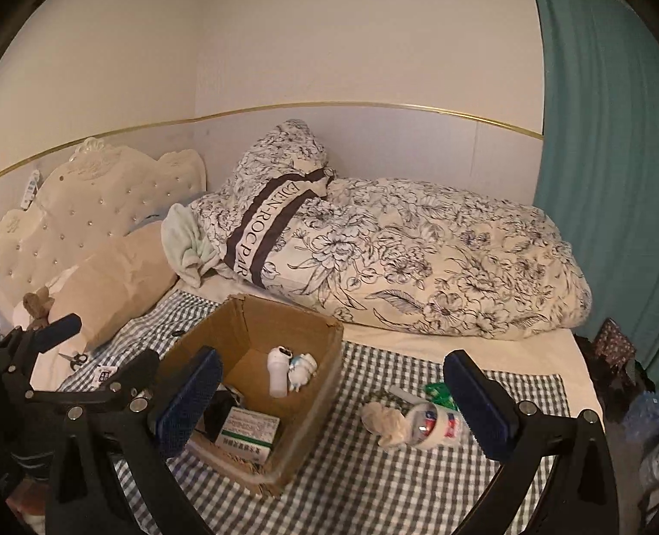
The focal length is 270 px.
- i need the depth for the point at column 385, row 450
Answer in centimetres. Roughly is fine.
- approximately 35cm
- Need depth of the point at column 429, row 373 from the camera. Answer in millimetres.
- approximately 492mm
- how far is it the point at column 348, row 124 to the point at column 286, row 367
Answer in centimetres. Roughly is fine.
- approximately 113cm
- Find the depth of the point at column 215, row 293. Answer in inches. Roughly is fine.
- approximately 29in
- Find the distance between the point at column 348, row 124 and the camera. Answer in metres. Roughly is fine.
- approximately 1.16m
